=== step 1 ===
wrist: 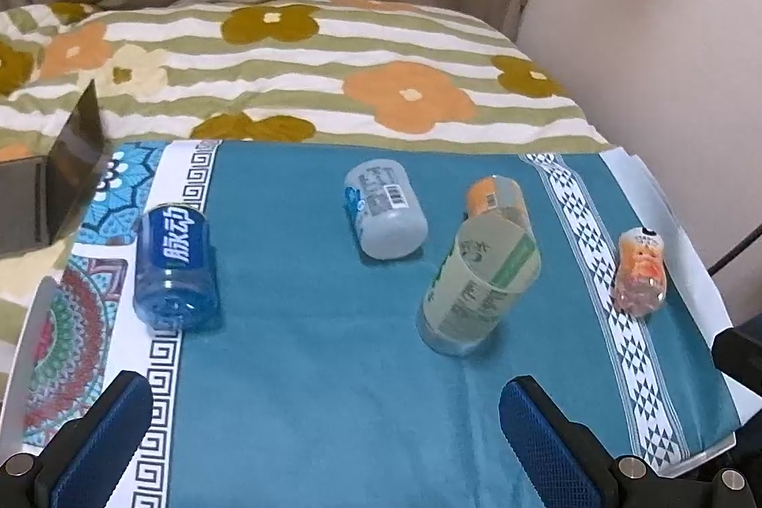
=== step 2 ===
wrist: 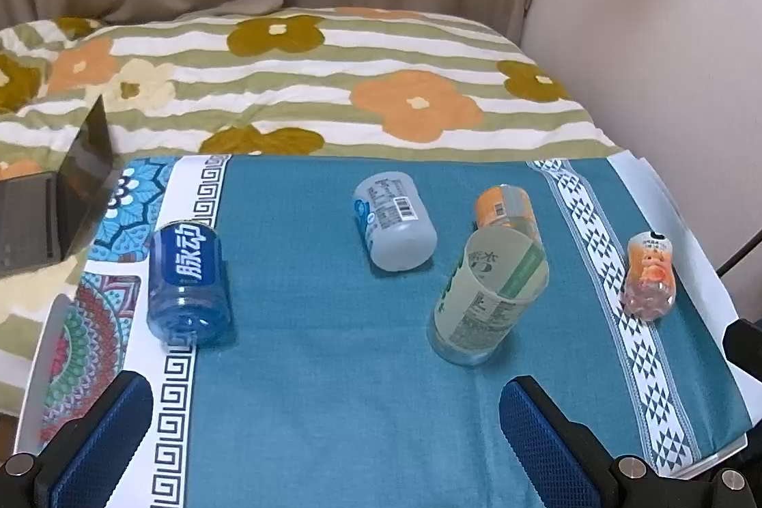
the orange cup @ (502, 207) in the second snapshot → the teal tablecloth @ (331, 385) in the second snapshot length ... 0.220 m
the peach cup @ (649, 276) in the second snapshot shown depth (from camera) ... 0.329 m
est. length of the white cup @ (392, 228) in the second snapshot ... 0.093 m
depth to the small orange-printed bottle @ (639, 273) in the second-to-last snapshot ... 0.335 m
